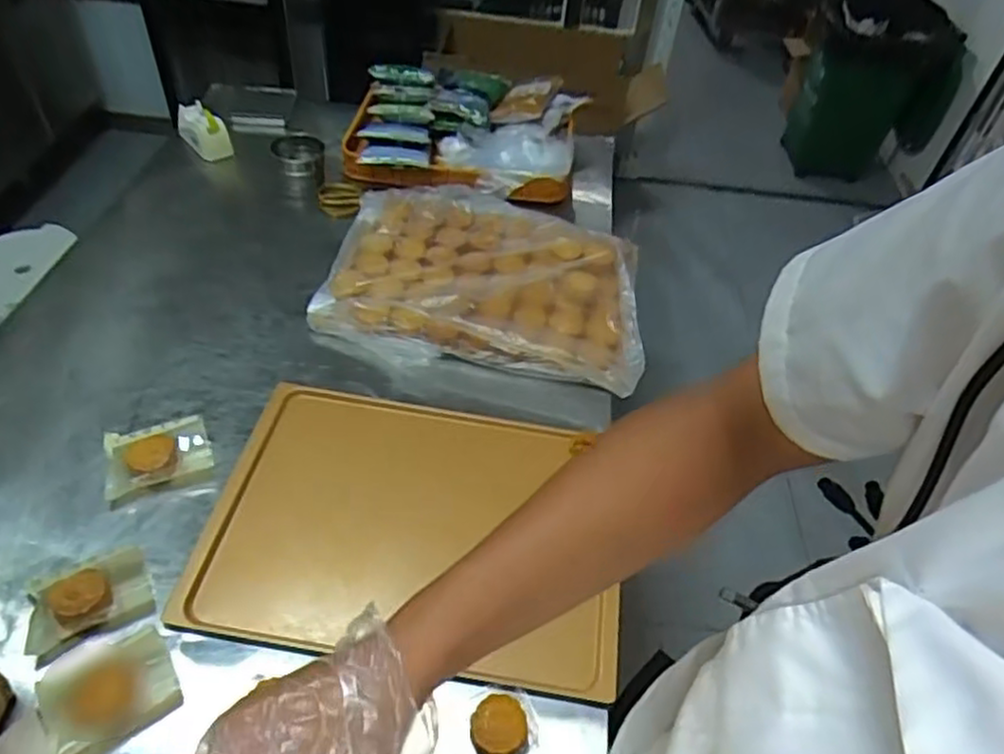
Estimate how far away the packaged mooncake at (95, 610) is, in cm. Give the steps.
Edges: (24, 646), (151, 583)
True size ~ 13.4 cm
Size in the image = sqrt((151 - 24)**2 + (646 - 583)**2) = 142 px
Focal length ~ 700 px
Depth = focal length * true size / size in the image = 700 * 13.4 / 142 = 66.1 cm
